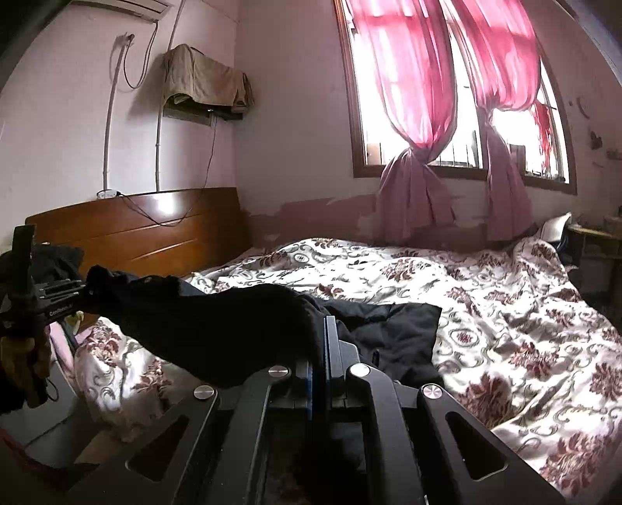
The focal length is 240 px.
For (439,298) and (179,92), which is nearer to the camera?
(439,298)

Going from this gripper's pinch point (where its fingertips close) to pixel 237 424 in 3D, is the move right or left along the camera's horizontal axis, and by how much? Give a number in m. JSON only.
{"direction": "left", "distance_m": 0.021}

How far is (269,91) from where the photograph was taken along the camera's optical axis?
1438 mm

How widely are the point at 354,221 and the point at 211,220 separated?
3.039 feet

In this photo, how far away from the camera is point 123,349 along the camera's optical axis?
0.447 meters

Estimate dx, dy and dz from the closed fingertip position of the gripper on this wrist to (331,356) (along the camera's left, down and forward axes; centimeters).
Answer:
(-0.6, 0.0, -4.4)

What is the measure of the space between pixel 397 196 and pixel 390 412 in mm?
1411

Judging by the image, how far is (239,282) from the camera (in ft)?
3.458

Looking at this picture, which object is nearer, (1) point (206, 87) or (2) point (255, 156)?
(1) point (206, 87)

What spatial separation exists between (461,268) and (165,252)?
1.477 metres

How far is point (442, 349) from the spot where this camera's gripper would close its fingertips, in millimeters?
421

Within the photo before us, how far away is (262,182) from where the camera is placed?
1646mm

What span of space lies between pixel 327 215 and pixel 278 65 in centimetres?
128.6

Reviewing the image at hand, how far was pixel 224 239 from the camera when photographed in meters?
1.521

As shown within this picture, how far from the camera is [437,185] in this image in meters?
1.234

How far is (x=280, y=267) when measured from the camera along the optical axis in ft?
3.842

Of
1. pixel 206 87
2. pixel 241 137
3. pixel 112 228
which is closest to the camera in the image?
pixel 112 228

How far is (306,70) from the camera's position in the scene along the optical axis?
1307 millimetres

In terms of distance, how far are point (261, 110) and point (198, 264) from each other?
1220mm

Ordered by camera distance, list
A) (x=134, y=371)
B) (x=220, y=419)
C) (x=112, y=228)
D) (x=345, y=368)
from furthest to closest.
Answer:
(x=112, y=228) > (x=134, y=371) > (x=345, y=368) > (x=220, y=419)

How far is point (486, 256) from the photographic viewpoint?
1032mm

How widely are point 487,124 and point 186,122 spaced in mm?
1957

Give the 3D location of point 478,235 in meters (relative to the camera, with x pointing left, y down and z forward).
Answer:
(-1.031, -0.162, 1.220)

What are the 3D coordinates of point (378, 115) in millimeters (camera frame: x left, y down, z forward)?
(-414, -946, 1276)

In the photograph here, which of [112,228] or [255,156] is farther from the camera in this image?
[255,156]

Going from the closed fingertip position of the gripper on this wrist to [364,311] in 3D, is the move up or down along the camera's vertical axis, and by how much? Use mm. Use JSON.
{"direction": "down", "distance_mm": 81}

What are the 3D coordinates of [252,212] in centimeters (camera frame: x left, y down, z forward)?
(46.7, -37.5, 173.8)
